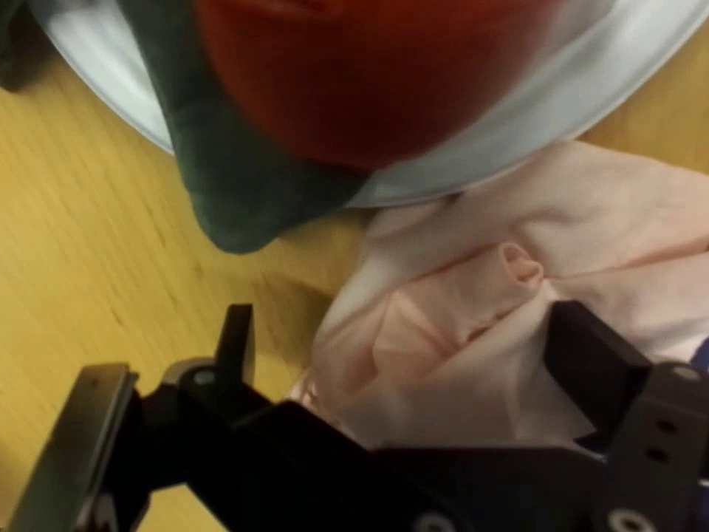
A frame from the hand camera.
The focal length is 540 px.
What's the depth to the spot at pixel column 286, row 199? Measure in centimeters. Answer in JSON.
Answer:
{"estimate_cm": 13.7}
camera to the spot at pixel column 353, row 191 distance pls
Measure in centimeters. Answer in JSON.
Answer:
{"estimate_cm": 14.6}
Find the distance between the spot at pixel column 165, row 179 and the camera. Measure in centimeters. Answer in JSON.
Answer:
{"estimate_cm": 18.6}
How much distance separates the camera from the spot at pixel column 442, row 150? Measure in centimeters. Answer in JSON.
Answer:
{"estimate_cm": 14.2}
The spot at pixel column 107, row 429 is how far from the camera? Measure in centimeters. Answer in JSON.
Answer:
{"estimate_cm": 9.3}
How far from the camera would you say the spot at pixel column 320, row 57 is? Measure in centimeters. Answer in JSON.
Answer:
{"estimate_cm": 8.2}
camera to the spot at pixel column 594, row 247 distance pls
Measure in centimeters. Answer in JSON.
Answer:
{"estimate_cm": 14.8}
